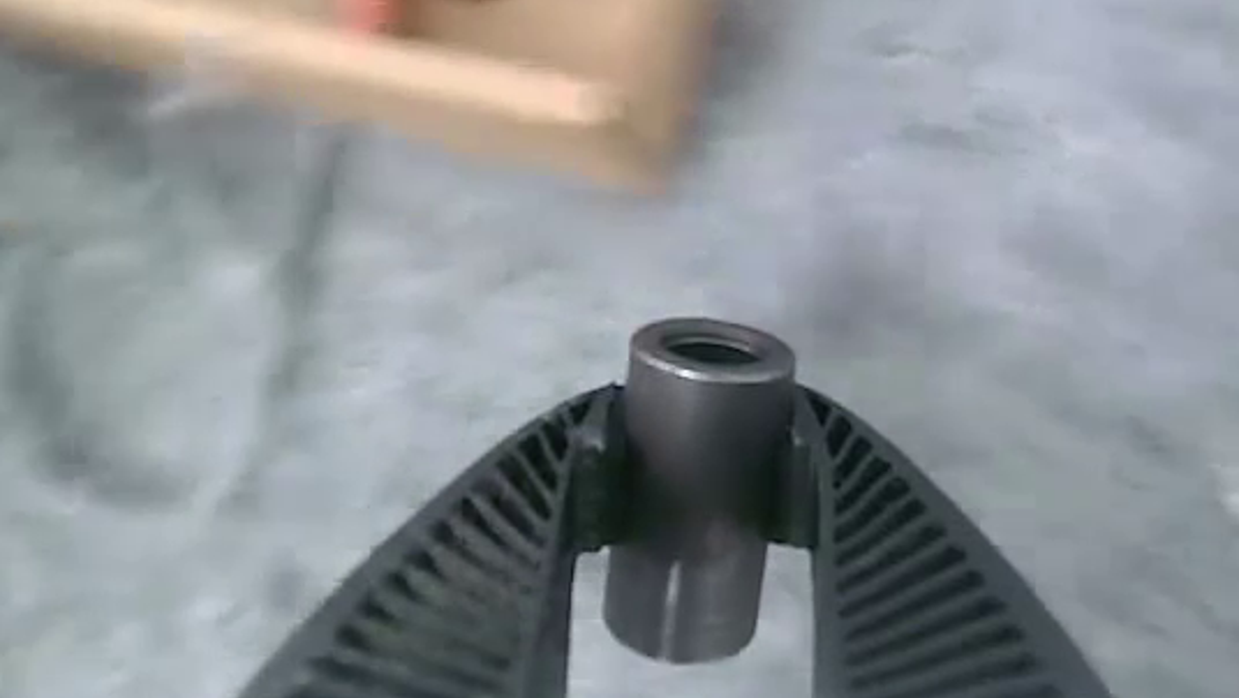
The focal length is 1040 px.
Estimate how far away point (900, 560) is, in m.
0.102
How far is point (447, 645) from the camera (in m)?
0.087
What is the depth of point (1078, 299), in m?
0.158
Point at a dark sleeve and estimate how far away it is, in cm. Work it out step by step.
Pixel: (706, 391)
Opposite edges: (690, 661), (715, 320)
Apparent size = sqrt((715 - 690)^2 + (661 - 320)^2) = 342 px
Actual size ≈ 4.0 cm
Depth = focal length * actual size / apparent size = 1040 * 4.0 / 342 = 12.2 cm
